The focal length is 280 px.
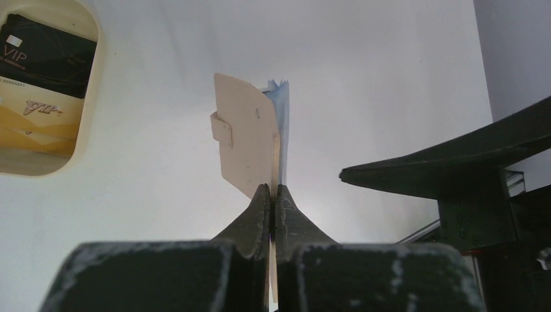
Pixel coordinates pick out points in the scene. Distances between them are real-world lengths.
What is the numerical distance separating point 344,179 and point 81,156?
309 millimetres

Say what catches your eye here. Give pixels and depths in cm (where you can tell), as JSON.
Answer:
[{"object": "flat tan card holder", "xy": [243, 140]}, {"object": "cream oval tray", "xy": [91, 97], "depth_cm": 32.1}]

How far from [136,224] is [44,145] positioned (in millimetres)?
134

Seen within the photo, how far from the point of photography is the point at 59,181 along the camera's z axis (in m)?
0.321

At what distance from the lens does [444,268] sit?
32 mm

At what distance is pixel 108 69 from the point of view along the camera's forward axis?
332 millimetres

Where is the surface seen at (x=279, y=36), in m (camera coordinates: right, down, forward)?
(0.003, -0.178, 0.408)

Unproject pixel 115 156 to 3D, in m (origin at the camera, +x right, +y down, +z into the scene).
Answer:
(-0.198, -0.001, 0.340)

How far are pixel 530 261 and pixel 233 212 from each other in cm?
31.9

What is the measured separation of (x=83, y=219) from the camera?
331mm

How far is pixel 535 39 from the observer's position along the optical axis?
21.00 inches

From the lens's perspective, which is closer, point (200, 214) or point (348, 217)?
point (200, 214)

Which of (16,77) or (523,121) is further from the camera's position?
(16,77)

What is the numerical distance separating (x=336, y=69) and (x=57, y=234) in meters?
0.439

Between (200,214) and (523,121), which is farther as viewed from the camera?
(200,214)

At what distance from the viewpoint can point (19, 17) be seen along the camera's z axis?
29.3cm

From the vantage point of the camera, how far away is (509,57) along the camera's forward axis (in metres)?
0.577

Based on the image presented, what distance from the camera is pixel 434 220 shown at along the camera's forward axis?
1.783 ft
